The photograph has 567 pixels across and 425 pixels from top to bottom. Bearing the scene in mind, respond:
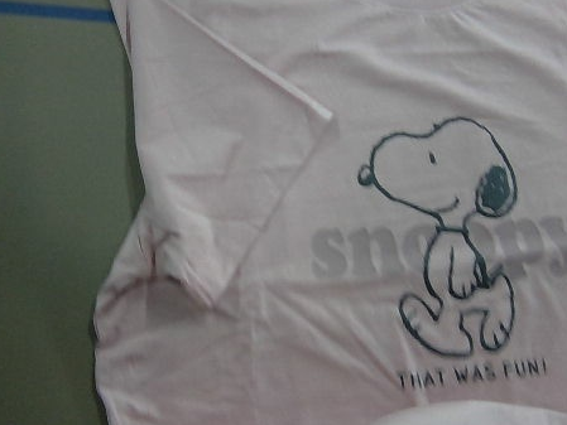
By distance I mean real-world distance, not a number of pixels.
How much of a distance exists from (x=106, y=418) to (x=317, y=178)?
0.216 m

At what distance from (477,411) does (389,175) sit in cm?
18.4

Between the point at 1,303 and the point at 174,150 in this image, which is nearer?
the point at 1,303

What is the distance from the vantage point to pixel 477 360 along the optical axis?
416mm

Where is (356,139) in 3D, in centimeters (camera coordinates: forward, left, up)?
(43.8, -5.4, 5.4)

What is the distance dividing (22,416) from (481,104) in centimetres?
39.5

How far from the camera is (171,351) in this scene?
0.386 m

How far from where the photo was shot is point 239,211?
412mm

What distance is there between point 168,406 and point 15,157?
0.198 metres

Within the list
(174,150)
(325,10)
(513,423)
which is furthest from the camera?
(325,10)

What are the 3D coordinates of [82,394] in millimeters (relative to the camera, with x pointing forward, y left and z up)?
(373, 129, -117)

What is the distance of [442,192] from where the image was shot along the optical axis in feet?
1.440

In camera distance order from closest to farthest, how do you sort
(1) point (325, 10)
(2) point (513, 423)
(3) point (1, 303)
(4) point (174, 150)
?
(2) point (513, 423), (3) point (1, 303), (4) point (174, 150), (1) point (325, 10)

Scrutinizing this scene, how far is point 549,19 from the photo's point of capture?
0.488 metres

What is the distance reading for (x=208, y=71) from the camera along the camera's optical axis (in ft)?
1.417

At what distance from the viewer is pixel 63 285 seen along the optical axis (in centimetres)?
38.5

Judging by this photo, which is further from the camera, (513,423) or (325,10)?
(325,10)

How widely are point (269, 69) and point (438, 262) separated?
188 millimetres

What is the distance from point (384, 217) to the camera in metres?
0.427

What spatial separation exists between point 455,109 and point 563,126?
9.0 cm

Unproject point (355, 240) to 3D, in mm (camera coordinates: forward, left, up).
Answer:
(421, -51, -20)

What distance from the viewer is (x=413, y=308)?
41.7 centimetres

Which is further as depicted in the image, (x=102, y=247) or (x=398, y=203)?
(x=398, y=203)
